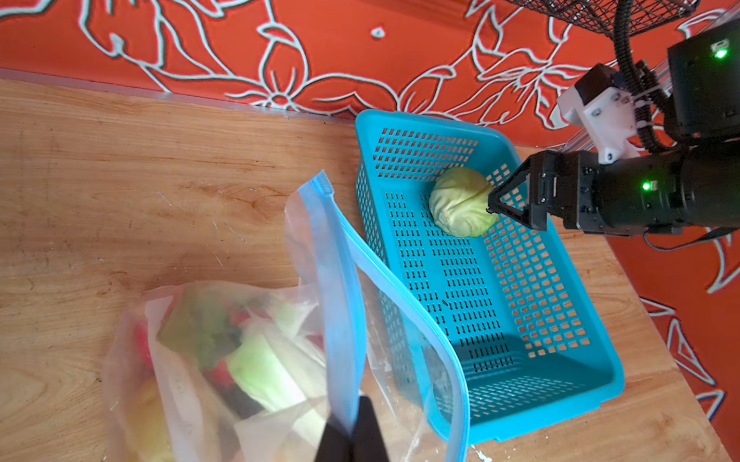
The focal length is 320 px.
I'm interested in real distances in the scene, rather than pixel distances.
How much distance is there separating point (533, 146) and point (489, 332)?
0.503 m

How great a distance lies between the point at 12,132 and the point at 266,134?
0.280 metres

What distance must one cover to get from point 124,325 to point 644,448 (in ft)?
2.207

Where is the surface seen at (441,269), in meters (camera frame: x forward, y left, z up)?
(0.478, -0.102, -0.051)

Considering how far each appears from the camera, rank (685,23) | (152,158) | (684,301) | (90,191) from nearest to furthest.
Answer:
(90,191), (152,158), (685,23), (684,301)

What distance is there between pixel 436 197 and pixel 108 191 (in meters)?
0.410

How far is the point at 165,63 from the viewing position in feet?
1.374

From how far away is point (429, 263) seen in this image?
1.556ft

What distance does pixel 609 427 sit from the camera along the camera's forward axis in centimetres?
47.2

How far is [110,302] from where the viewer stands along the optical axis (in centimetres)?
29.9

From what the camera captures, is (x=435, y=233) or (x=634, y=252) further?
(x=634, y=252)

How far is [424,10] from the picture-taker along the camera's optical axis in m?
0.451

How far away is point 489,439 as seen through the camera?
28.1 centimetres

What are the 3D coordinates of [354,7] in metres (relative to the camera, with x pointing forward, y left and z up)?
(0.423, 0.022, 0.274)

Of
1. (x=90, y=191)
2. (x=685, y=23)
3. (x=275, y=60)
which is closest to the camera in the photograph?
(x=90, y=191)

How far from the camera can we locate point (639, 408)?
0.511 meters

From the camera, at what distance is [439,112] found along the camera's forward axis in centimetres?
62.0

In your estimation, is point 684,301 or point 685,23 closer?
point 685,23

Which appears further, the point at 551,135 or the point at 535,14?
the point at 551,135

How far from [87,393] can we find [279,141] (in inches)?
13.70

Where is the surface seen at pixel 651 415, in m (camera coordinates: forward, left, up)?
(0.513, -0.417, -0.258)

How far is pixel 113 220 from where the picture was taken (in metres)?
0.331

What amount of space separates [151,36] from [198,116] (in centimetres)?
9.9
